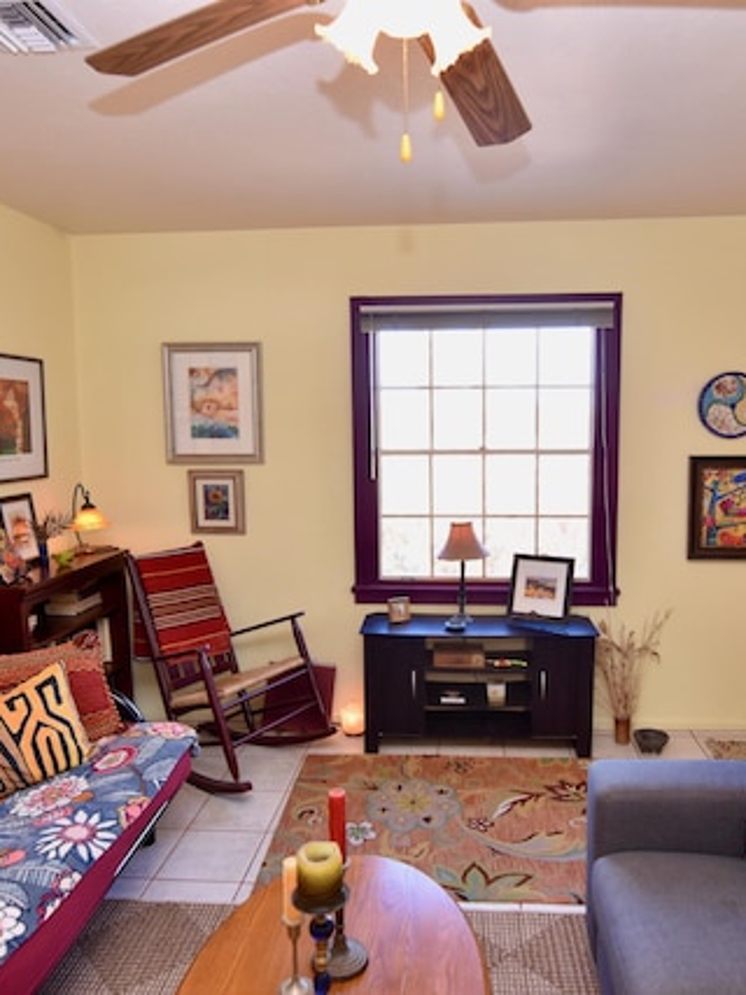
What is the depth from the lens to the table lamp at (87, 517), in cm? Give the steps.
Edges: (74, 487), (95, 546)
Physical span parallel to the image plane ~ 27.9 cm
Apparent span = sqrt((95 - 74)**2 + (546 - 487)**2) = 63 px
Focal length ~ 680 px
Distance from the camera = focal length * physical span / apparent span = 680 * 27.9 / 63 = 301.1 cm
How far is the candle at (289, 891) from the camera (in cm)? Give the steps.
Edges: (290, 856), (292, 927)
Physical span parallel to the image plane ~ 14.1 cm
Apparent span = sqrt((292 - 290)**2 + (927 - 856)**2) = 71 px
Distance from the camera = focal length * physical span / apparent span = 680 * 14.1 / 71 = 135.0 cm
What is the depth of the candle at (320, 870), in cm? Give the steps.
Edges: (318, 840), (318, 899)
Physical span parallel to the image plane ~ 11.1 cm
Apparent span = 899 - 840 = 59 px
Distance from the camera = focal length * physical span / apparent span = 680 * 11.1 / 59 = 127.9 cm
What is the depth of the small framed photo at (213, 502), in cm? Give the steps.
Edges: (216, 469), (216, 534)
Physical span parallel to the image plane ~ 33.2 cm
Apparent span = 534 - 469 = 65 px
Distance from the camera = focal length * physical span / apparent span = 680 * 33.2 / 65 = 347.3 cm
